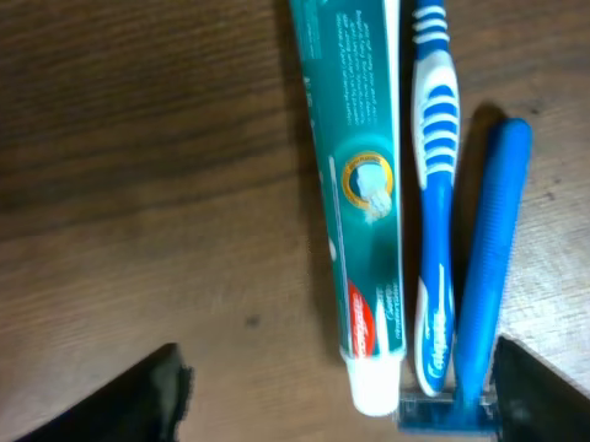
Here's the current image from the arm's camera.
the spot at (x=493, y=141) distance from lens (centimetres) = 12.0
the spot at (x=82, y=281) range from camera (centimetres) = 14.1
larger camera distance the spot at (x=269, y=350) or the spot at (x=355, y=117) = spot at (x=269, y=350)
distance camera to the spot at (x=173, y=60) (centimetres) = 12.1
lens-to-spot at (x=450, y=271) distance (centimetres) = 12.7
